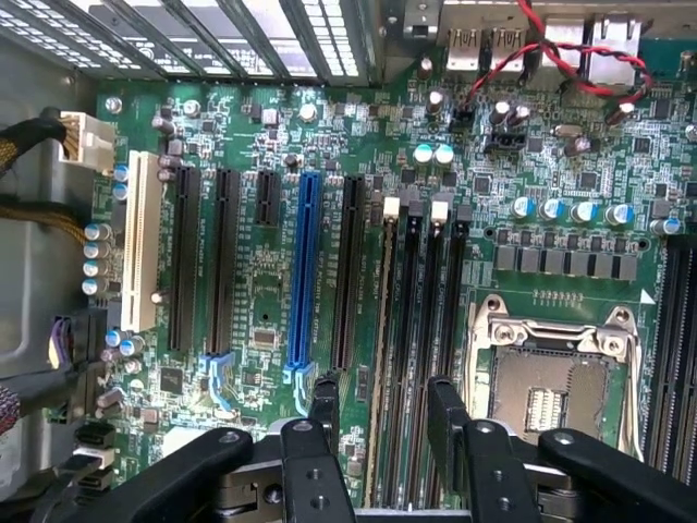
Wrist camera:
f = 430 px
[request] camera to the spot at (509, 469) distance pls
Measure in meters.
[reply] ~0.086 meters
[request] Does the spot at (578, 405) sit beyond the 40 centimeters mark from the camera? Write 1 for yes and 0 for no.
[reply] 0
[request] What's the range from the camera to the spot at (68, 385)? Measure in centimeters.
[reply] ~16.7 centimeters
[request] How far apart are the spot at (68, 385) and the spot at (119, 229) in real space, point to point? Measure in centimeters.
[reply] ~8.2 centimeters
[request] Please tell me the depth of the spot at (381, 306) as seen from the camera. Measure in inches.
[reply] ~7.9 inches
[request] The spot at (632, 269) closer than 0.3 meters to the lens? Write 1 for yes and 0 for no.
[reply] 1
